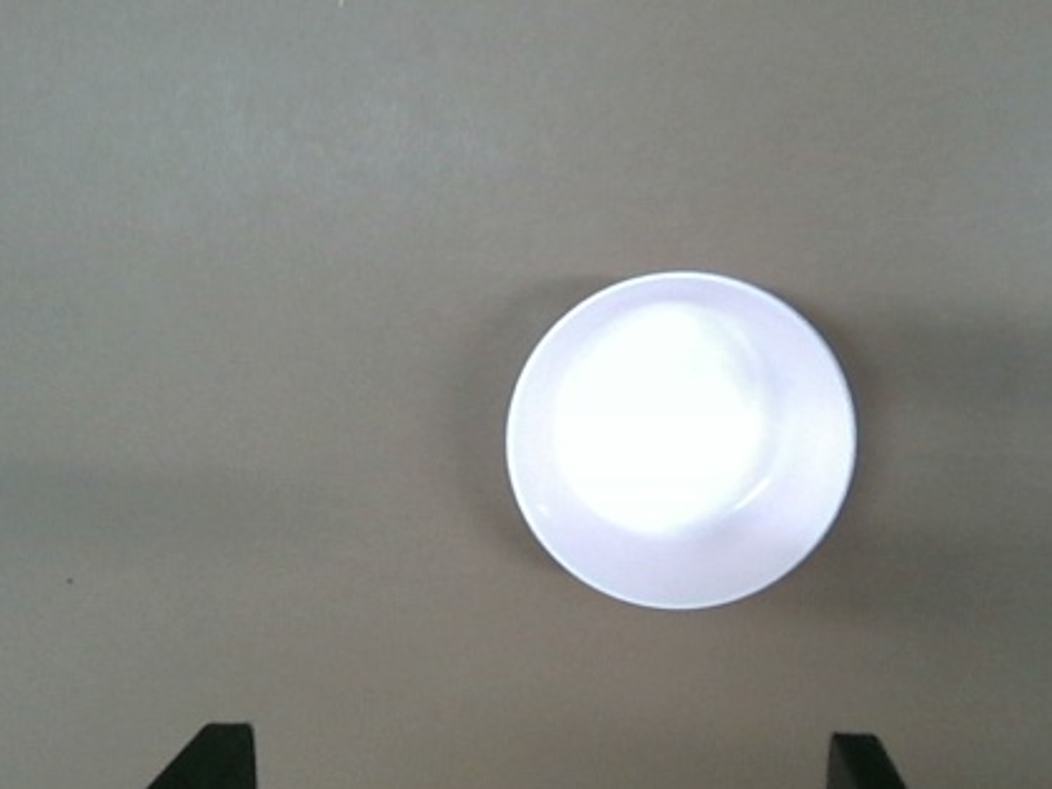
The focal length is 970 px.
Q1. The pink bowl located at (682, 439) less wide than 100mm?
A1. nope

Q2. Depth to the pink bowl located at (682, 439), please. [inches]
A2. approximately 14.9in

